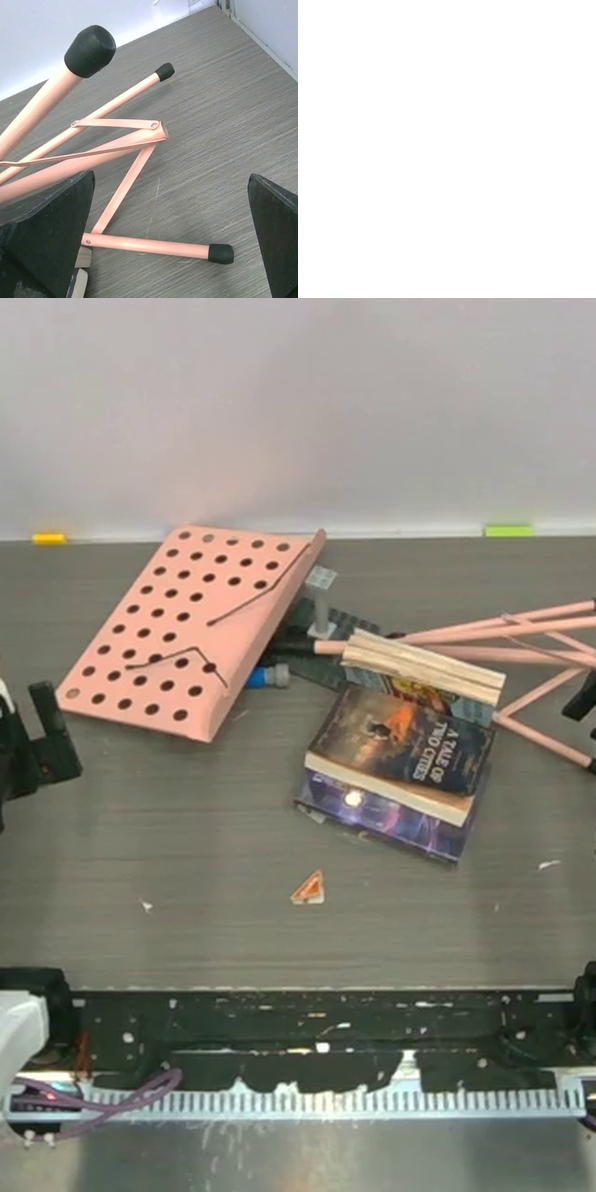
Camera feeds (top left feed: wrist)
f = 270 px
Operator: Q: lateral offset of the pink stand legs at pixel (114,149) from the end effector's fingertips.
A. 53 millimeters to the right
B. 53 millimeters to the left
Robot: B
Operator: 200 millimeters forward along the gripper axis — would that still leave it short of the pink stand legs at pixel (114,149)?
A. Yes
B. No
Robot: B
